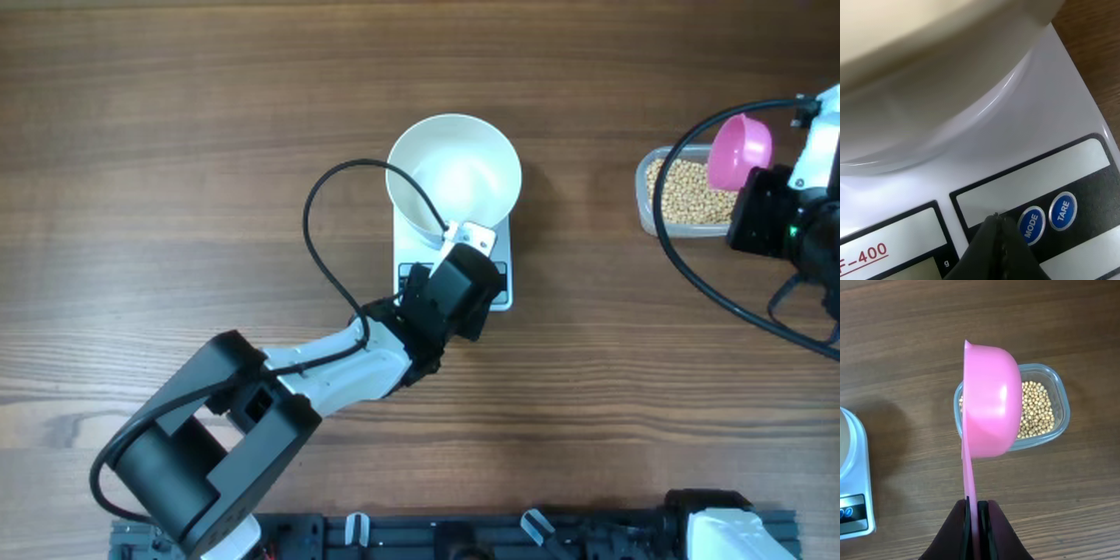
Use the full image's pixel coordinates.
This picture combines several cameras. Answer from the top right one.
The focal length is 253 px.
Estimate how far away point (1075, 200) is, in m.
0.102
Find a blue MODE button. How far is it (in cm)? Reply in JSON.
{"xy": [1031, 225], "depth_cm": 9.9}
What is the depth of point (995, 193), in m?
0.099
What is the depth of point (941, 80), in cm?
10.8
